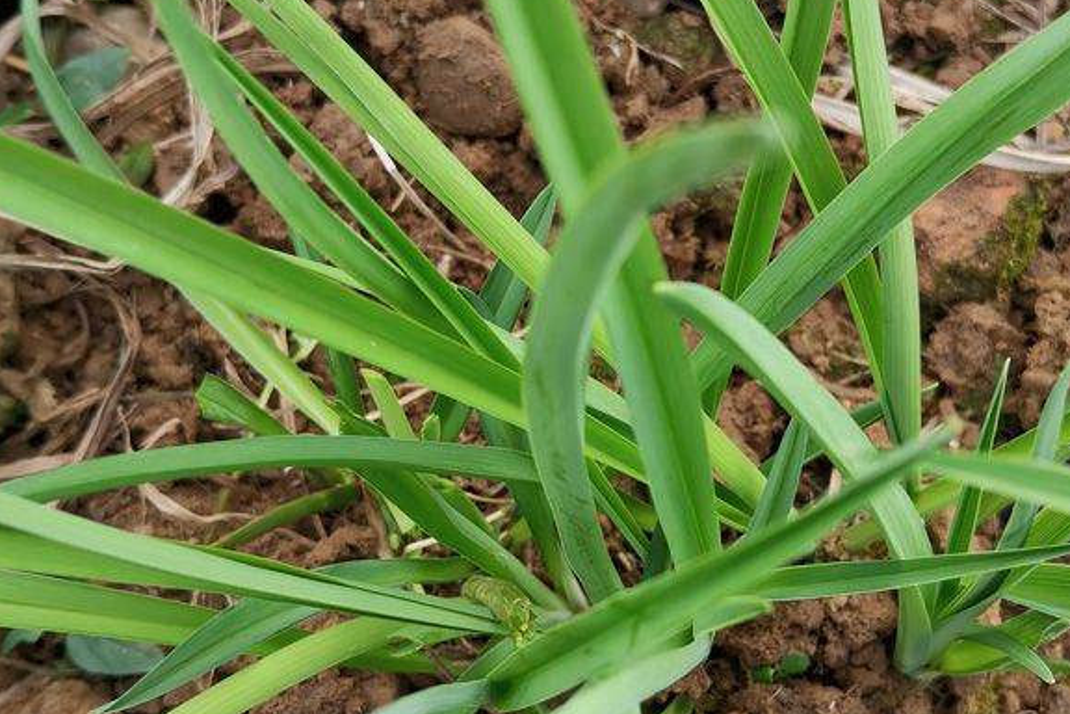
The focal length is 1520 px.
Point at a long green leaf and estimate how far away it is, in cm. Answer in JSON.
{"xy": [272, 460], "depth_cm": 31.7}
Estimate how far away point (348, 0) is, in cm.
45.9
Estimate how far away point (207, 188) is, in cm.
43.8
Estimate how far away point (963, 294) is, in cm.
43.7
